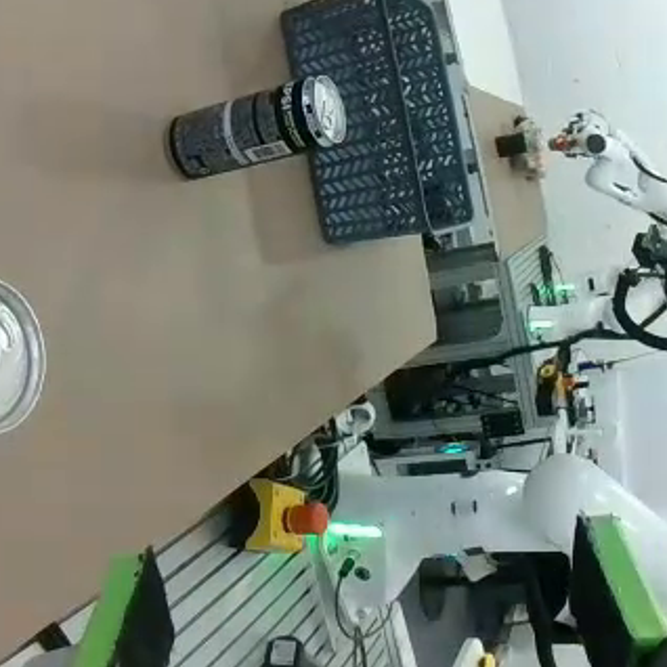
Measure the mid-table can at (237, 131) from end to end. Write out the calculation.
Physical size ≈ 14.9 cm
Edge pixels: (166, 148), (344, 107)
Apparent size = sqrt((344 - 166)^2 + (148 - 107)^2) = 183 px
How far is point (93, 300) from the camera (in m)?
0.493
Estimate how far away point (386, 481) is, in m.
1.039
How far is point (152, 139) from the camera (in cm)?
57.3
